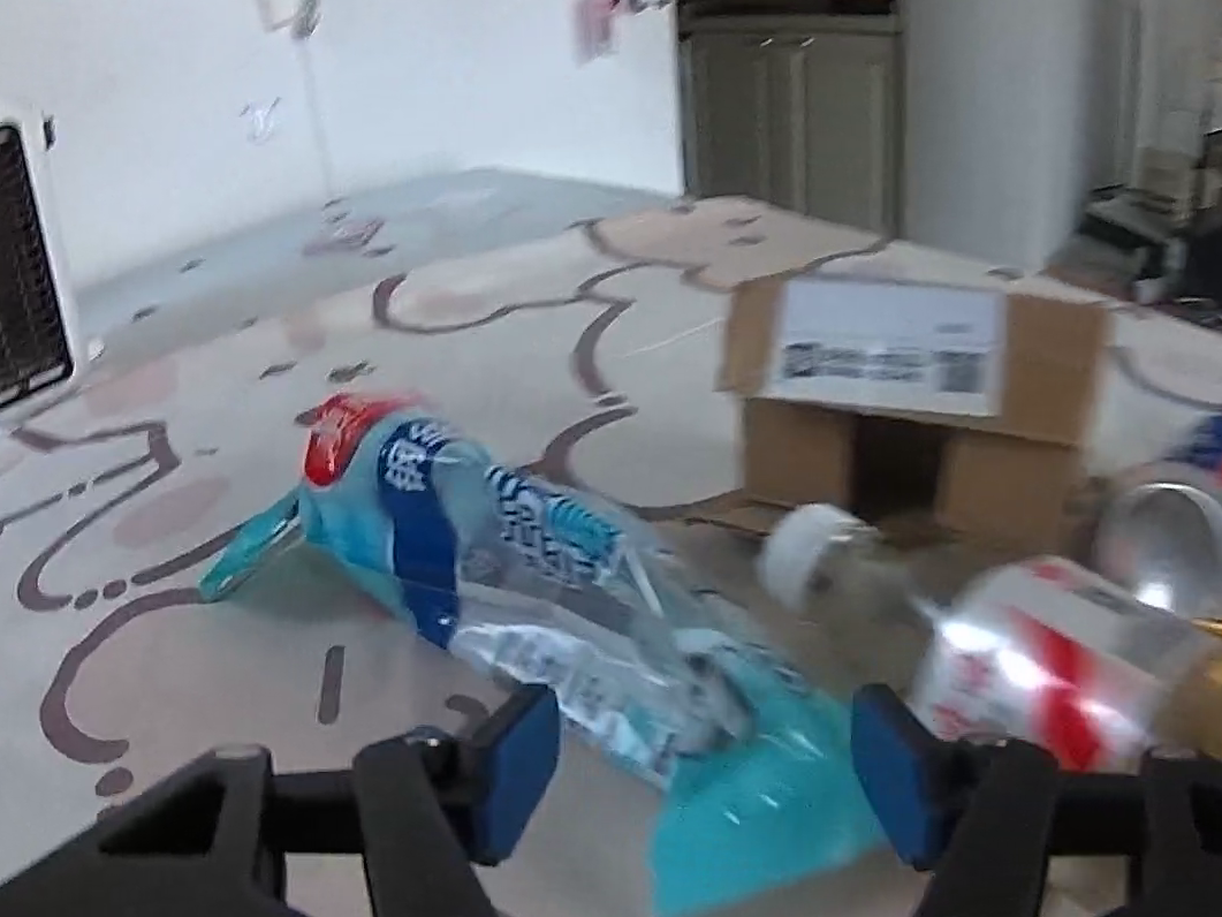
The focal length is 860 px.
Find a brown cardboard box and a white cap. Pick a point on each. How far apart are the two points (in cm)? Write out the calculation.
Brown cardboard box: at (996, 465), depth ≈ 26.4 cm
White cap: at (792, 554), depth ≈ 24.1 cm
Gap in the image plane ≈ 7.2 cm
Depth gap = 26.4 - 24.1 = 2.3 cm
Straight-line distance = sqrt(gap in the image plane^2 + depth gap^2) = sqrt(7.2^2 + 2.3^2) = 7.6 cm
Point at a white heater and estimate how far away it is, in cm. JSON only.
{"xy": [12, 368], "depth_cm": 41.2}
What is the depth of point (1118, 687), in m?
0.155
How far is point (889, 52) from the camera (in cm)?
212.7
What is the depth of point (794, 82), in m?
2.428
